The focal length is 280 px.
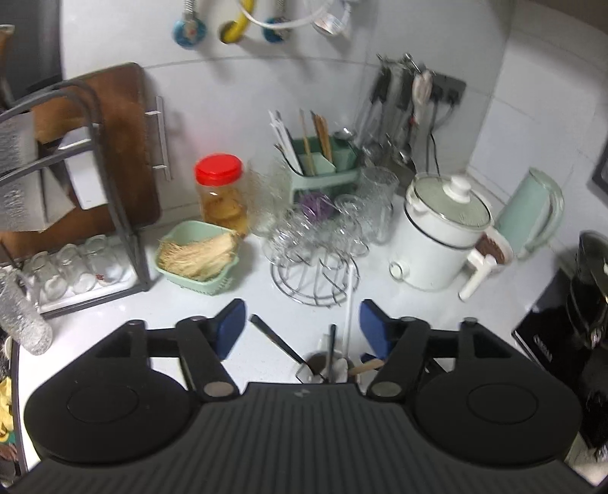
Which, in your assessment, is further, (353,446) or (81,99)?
(81,99)

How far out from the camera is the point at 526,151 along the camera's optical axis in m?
0.764

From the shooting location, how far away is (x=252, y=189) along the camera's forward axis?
0.554 metres

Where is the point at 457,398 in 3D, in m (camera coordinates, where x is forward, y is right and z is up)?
(0.052, 0.036, -0.037)

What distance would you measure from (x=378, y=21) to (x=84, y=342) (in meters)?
0.872

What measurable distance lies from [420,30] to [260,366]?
815mm

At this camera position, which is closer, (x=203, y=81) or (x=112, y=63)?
(x=112, y=63)

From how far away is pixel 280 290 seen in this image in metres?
0.520

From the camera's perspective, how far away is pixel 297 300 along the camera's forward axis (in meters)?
0.508

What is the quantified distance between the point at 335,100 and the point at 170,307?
1.788 feet

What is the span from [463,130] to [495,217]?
0.327 meters

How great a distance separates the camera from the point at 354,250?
61.9cm

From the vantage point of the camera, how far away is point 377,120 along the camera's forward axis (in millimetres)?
633

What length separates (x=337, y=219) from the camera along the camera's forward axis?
1.761 ft

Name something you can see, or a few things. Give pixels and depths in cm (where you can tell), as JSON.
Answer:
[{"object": "wire glass rack", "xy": [315, 266]}, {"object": "wooden handle", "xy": [366, 366]}, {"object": "white counter", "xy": [190, 307], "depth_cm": 46.6}, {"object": "red-lidded jar", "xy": [220, 193], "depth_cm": 50.6}, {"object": "white ceramic mug", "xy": [323, 371], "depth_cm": 26.9}, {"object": "thin white stick", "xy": [350, 304], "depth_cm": 51.4}]

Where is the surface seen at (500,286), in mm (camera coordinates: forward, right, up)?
(584, 488, -116)

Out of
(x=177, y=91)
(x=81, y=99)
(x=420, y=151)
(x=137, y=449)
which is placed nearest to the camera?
(x=137, y=449)

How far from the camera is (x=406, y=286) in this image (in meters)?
0.559
